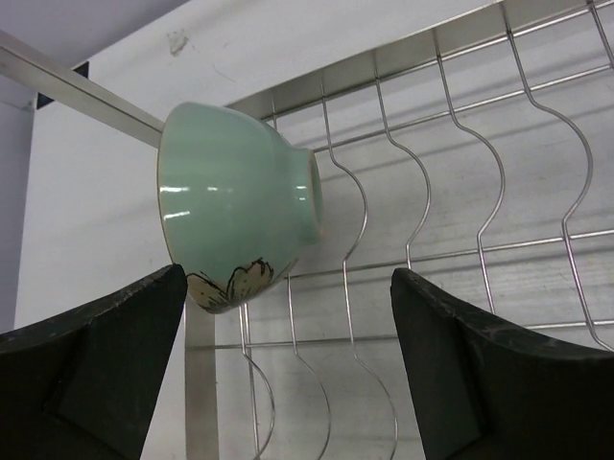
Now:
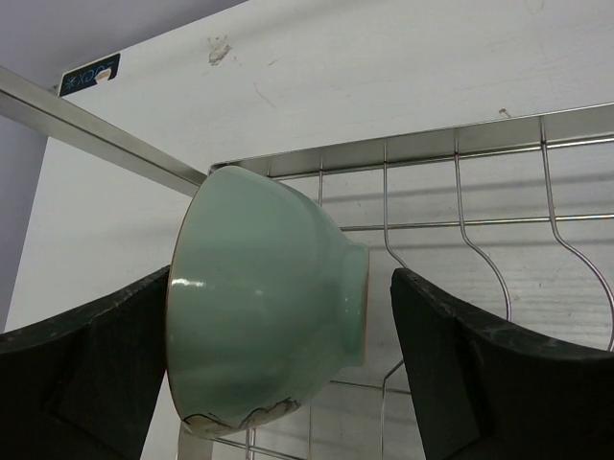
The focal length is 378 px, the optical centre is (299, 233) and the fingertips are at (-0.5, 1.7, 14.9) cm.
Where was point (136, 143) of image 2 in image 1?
[118, 99]
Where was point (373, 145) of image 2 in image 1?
[312, 80]
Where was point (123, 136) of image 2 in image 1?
[106, 93]
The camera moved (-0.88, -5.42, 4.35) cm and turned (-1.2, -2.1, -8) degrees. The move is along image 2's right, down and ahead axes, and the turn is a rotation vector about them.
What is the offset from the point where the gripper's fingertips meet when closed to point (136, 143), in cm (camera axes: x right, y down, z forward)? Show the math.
Match in image 1: (118, 99)
Lens distortion: small
Without the rotation = (118, 99) rotated by (1.2, 2.1, 8) degrees = (154, 69)
Disparity in y = 69 - 143 = -74 px
Pixels from centre = 69 - 233 = -164 px
Depth = (focal length × move down - pixels from centre × move ahead) / disparity = (378 × (-5.42) - (-164) × 4.35) / (-74) = (-2048.76 - (-713.4)) / (-74) = -1335.36 / (-74) = 18.0 cm
Right of the camera = (x - centre x) × depth / focal length = (136 - 299) × 18.0 / 378 = -7.8 cm
Down from the camera = (y - centre y) × depth / focal length = (143 - 233) × 18.0 / 378 = -4.3 cm
From the fingertips = (right, down, depth) - fingertips = (-7.8, -4.3, 18.0) - (-0.5, 1.7, 14.9) = (-7.3, -6.0, 3.1) cm
Would the fingertips close on that exact spot? no
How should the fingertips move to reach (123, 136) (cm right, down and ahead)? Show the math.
Match in image 1: (106, 93)
Lens distortion: small
Without the rotation = (106, 93) rotated by (1.2, 2.1, 8) degrees = (143, 62)
Disparity in y = 62 - 136 = -74 px
Pixels from centre = 62 - 233 = -171 px
Depth = (focal length × move down - pixels from centre × move ahead) / disparity = (378 × (-5.42) - (-171) × 4.35) / (-74) = (-2048.76 - (-743.85)) / (-74) = -1304.91 / (-74) = 17.6 cm
Right of the camera = (x - centre x) × depth / focal length = (123 - 299) × 17.6 / 378 = -8.2 cm
Down from the camera = (y - centre y) × depth / focal length = (136 - 233) × 17.6 / 378 = -4.5 cm
From the fingertips = (right, down, depth) - fingertips = (-8.2, -4.5, 17.6) - (-0.5, 1.7, 14.9) = (-7.7, -6.2, 2.7) cm
Would the fingertips close on that exact spot? no
